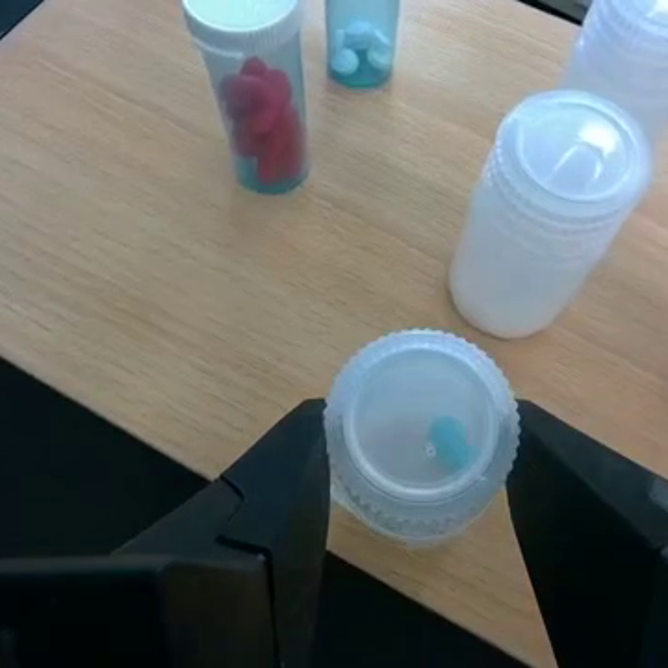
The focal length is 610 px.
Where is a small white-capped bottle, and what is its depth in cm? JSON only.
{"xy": [568, 167], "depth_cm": 11.8}
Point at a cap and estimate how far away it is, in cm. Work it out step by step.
Pixel: (420, 416)
Edges: (355, 512), (481, 351)
Apparent size = √((481 - 355)² + (512 - 351)²) = 204 px
Actual size ≈ 3.6 cm
Distance = focal length · actual size / apparent size = 610 · 3.6 / 204 = 10.8 cm
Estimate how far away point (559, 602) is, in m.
0.082
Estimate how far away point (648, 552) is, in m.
0.060
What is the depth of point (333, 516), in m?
0.153
